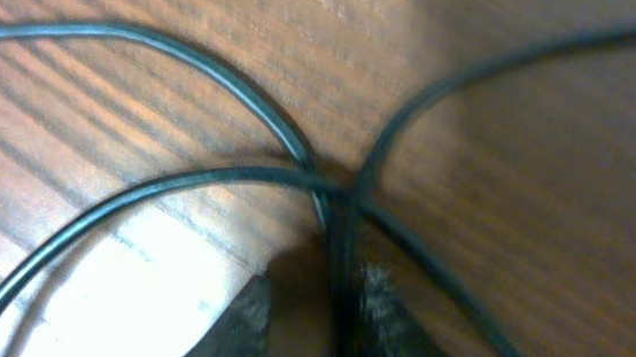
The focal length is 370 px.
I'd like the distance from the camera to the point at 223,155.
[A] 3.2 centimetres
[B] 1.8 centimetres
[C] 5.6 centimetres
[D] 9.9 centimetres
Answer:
D
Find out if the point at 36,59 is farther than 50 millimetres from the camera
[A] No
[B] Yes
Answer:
B
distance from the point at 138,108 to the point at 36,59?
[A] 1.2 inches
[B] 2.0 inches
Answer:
A
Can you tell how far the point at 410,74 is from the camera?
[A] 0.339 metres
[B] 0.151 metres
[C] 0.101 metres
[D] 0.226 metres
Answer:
C
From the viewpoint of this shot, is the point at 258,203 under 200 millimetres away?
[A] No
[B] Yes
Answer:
B
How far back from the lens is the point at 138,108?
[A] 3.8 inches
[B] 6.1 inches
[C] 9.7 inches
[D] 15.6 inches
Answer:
A
